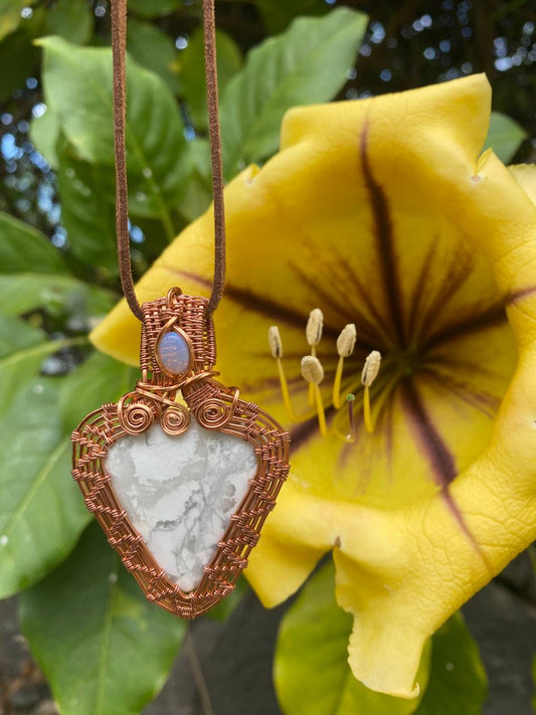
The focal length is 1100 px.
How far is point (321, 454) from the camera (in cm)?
31.0
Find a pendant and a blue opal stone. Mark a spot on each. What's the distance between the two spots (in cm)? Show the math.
Pendant: at (181, 466), depth ≈ 25.6 cm
Blue opal stone: at (174, 353), depth ≈ 25.5 cm
Offset across the image ≈ 2.6 cm
Depth offset = 25.6 − 25.5 = 0.1 cm
Straight-line distance = √(offset across the image² + depth offset²) = √(2.6² + 0.1²) = 2.6 cm
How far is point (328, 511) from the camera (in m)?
0.29
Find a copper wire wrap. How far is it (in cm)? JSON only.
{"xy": [175, 421], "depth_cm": 25.4}
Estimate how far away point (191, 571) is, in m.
0.26
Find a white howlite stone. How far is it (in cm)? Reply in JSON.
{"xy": [181, 492], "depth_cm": 25.7}
